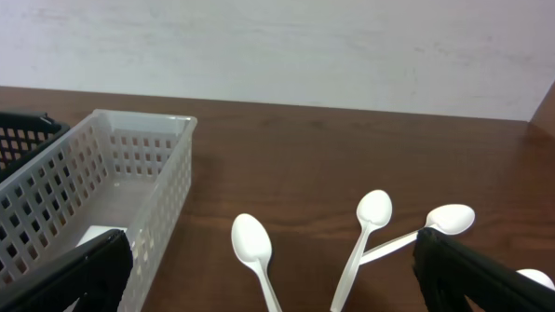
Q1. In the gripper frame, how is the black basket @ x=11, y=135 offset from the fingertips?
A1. Left: 29.2 centimetres / down: 6.3 centimetres / forward: 24.0 centimetres.

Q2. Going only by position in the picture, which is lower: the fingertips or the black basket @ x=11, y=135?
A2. The fingertips.

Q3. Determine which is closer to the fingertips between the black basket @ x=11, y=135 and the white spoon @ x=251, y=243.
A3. The white spoon.

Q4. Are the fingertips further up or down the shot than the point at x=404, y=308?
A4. Up.

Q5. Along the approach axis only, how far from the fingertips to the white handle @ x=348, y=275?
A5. 13.5 centimetres.

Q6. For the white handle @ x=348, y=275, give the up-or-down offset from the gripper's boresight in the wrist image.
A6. Down: 15.9 centimetres.

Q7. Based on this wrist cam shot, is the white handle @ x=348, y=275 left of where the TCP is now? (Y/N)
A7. N.

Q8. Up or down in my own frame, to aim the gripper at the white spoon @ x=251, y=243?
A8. Down.

